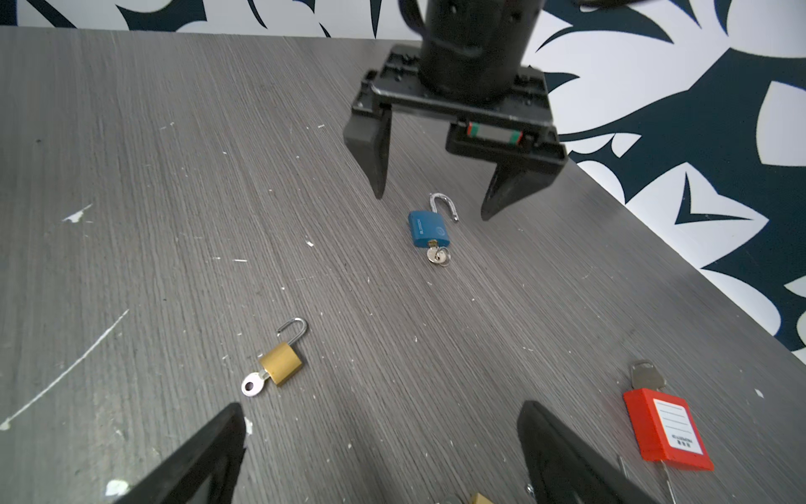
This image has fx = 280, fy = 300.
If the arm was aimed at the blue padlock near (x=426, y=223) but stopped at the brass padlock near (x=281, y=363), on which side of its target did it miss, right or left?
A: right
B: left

B

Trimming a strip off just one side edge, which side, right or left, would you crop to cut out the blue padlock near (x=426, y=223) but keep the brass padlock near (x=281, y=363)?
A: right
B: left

A

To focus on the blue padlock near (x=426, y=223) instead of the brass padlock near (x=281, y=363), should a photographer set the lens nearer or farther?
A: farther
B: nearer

A

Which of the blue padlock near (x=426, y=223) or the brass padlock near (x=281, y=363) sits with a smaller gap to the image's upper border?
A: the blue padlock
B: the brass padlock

A

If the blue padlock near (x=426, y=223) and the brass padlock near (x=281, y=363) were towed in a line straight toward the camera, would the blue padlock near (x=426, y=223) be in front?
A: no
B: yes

A

